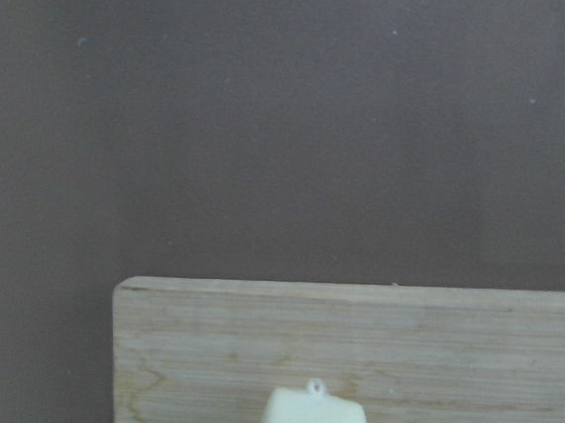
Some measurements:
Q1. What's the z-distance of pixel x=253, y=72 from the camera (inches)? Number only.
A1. 7

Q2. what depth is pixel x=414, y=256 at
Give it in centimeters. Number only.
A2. 18

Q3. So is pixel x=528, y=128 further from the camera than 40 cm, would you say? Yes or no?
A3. No

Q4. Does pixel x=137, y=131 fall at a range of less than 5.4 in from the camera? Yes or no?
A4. No

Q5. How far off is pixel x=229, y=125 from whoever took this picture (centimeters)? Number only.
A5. 18

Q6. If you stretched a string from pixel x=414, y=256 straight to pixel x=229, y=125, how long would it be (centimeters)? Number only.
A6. 9

